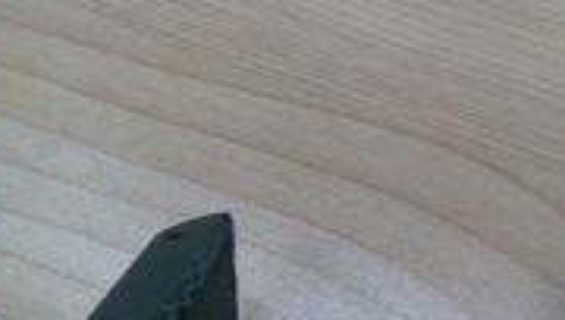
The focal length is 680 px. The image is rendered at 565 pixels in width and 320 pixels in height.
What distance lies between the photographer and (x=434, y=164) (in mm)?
125

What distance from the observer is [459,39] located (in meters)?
0.143

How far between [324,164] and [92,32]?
61mm

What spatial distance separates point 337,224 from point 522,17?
0.064 metres

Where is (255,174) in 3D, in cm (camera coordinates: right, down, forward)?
(-0.5, 0.3, 12.9)

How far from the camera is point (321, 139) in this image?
5.17 inches

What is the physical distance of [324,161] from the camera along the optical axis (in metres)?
0.128

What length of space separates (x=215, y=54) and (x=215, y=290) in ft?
0.248

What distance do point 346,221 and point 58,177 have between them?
55 millimetres

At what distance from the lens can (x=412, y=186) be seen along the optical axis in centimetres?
12.3

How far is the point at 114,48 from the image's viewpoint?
151 mm

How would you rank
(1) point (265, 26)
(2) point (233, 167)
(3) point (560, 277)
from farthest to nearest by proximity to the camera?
(1) point (265, 26)
(2) point (233, 167)
(3) point (560, 277)

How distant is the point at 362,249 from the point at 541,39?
0.204ft

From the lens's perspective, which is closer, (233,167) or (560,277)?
(560,277)

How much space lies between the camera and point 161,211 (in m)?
0.126

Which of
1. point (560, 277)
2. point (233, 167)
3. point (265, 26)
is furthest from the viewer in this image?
point (265, 26)

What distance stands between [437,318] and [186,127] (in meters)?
0.061

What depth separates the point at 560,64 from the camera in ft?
0.446

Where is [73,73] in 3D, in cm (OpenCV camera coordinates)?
(-4.2, -1.7, 14.8)

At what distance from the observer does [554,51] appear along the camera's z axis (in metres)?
0.138

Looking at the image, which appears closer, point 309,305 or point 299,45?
point 309,305

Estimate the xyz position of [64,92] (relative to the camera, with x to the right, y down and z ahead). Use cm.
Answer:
(-4.3, -1.3, 14.5)

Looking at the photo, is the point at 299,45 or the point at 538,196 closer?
the point at 538,196
